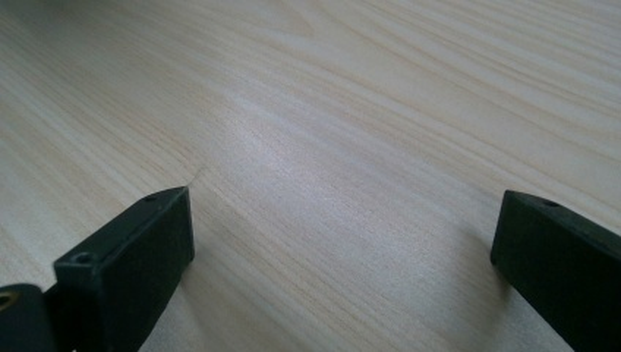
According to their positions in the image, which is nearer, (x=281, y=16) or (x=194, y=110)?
(x=194, y=110)

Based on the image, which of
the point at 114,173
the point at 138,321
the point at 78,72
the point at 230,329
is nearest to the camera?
the point at 138,321

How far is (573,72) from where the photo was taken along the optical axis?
133 millimetres

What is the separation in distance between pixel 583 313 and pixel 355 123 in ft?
0.273

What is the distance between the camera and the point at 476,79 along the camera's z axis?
13.1 centimetres

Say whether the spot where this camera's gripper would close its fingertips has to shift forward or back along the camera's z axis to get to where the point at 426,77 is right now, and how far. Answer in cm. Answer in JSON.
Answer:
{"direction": "forward", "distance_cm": 1.9}

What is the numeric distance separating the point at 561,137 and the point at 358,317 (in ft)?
0.331

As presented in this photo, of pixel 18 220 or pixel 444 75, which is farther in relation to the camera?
pixel 444 75

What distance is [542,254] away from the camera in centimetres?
6.9

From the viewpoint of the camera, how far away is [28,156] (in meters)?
0.113

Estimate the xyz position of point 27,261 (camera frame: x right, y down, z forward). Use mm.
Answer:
(-86, 26, 96)

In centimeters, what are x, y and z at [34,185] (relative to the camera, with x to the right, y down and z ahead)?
(-9.4, 0.3, 10.8)

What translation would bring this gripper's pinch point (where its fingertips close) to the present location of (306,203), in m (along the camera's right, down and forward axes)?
(-0.010, 0.002, -0.007)

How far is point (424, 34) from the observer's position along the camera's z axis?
0.471ft

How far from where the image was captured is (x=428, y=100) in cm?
12.6

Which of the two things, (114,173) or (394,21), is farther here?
(394,21)

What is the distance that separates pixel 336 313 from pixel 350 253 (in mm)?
18

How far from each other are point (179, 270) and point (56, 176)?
0.224 ft

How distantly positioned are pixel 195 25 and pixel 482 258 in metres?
0.150

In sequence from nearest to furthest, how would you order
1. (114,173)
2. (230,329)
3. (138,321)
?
(138,321) → (230,329) → (114,173)

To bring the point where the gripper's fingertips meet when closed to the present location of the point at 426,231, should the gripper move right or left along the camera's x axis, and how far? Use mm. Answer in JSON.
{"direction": "right", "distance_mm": 28}

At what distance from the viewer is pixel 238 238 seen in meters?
0.100

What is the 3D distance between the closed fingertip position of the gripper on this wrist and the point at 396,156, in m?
0.026

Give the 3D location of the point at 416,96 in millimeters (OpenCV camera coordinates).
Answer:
(43, -32, 127)

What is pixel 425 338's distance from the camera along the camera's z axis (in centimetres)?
8.7

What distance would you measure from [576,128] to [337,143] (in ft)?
0.297

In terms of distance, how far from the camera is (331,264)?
9.6 cm
